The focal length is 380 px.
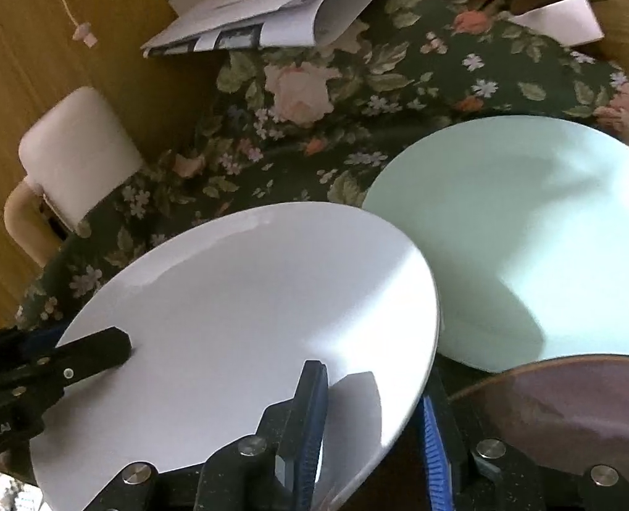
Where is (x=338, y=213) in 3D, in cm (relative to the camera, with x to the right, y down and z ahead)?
(1.1, -1.9, 17.2)

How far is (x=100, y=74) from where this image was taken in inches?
10.68

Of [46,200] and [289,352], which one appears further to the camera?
[46,200]

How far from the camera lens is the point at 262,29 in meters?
0.190

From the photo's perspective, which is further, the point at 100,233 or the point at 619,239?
the point at 100,233

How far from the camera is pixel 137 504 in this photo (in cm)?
5.7

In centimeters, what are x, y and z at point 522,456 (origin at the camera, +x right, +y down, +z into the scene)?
(4.3, 4.2, 6.3)

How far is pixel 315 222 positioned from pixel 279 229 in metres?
0.020

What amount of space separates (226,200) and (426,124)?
0.534 ft

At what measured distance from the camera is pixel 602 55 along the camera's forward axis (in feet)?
0.669

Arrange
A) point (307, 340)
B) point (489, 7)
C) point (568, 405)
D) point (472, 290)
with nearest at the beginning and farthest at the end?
1. point (568, 405)
2. point (307, 340)
3. point (472, 290)
4. point (489, 7)

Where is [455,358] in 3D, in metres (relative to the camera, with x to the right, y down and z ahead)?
(0.057, 0.042, 0.144)

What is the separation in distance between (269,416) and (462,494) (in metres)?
0.050

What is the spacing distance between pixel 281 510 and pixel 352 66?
24.1 cm

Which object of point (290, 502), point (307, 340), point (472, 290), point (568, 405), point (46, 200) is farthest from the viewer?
point (46, 200)

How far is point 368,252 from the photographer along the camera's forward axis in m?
0.152

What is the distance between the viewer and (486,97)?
21.1 cm

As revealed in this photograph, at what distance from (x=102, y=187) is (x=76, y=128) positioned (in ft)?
0.161

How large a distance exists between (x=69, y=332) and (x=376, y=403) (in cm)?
17.8

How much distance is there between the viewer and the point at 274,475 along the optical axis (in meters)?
0.070

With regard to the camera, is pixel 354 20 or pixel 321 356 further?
pixel 354 20

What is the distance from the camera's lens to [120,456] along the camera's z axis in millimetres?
132

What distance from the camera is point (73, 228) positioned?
0.841 feet
